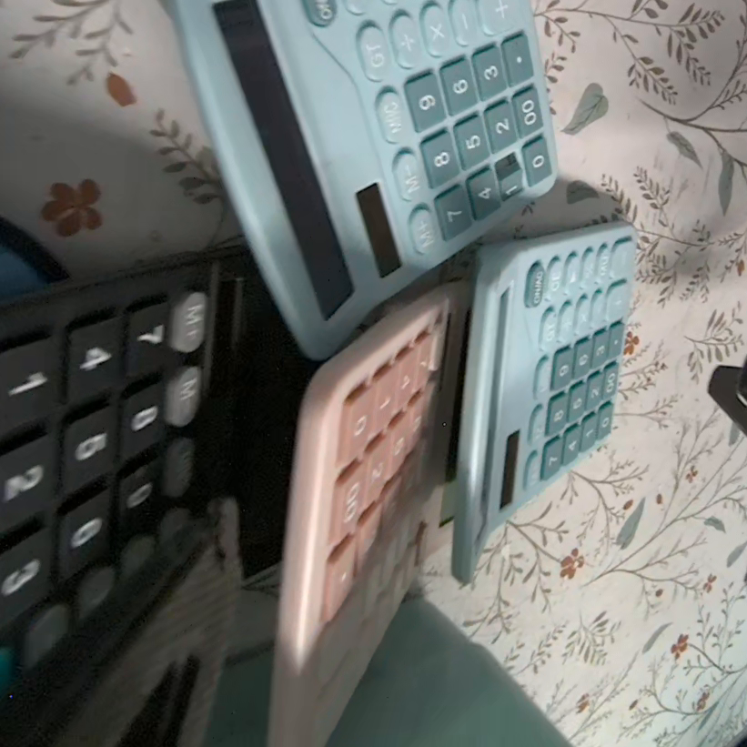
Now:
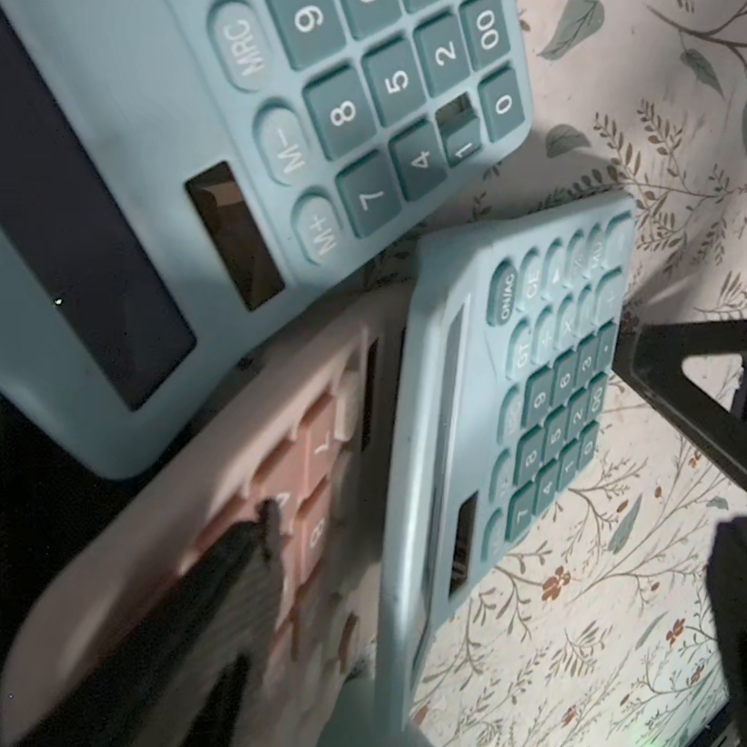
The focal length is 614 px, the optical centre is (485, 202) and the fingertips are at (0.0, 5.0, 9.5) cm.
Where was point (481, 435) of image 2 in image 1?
[521, 386]
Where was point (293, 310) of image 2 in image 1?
[405, 281]
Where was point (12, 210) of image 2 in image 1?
[288, 197]
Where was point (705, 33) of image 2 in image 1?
[685, 120]
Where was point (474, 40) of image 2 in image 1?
[520, 118]
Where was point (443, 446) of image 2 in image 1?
[496, 388]
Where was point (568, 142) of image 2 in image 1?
[582, 193]
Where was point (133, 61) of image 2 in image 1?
[339, 123]
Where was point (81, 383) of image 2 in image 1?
[306, 298]
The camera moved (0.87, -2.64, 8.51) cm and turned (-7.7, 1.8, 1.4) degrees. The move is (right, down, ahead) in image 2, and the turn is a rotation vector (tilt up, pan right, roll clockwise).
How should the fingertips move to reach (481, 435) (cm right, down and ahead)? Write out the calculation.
In image 1: (521, 386)
Lens distortion: small
Corrected for the turn = (521, 386) rotated by (7.7, -1.8, -1.4) degrees = (504, 298)
Parallax in y = 298 − 435 = -137 px
Pixels from centre = 298 − 202 = 96 px
Depth = (focal length × move down − pixels from centre × move ahead) / parallax = (614 × (-2.64) − 96 × 8.51) / (-137) = (-1620.96 − 816.96) / (-137) = -2437.92 / (-137) = 17.8 cm
Right of the camera ≈ -0.1 cm
Down from the camera ≈ 6.3 cm
From the fingertips = (right, down, depth) − fingertips = (-0.1, 6.3, 17.8) − (0.0, 5.0, 9.5) = (-0.1, 1.3, 8.3) cm
Is that point where the fingertips would close? no
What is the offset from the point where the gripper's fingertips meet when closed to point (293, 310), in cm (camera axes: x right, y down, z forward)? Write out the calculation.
In image 1: (405, 281)
Lens distortion: small
Corrected for the turn = (405, 281) rotated by (7.7, -1.8, -1.4) degrees = (387, 200)
Parallax in y = 200 − 310 = -110 px
Pixels from centre = 200 − 202 = -2 px
Depth = (focal length × move down − pixels from centre × move ahead) / parallax = (614 × (-2.64) − (-2) × 8.51) / (-110) = (-1620.96 − (-17.02)) / (-110) = -1603.94 / (-110) = 14.6 cm
Right of the camera ≈ -4.5 cm
Down from the camera ≈ 2.4 cm
From the fingertips = (right, down, depth) − fingertips = (-4.5, 2.4, 14.6) − (0.0, 5.0, 9.5) = (-4.5, -2.6, 5.1) cm
Is that point where the fingertips would close? no
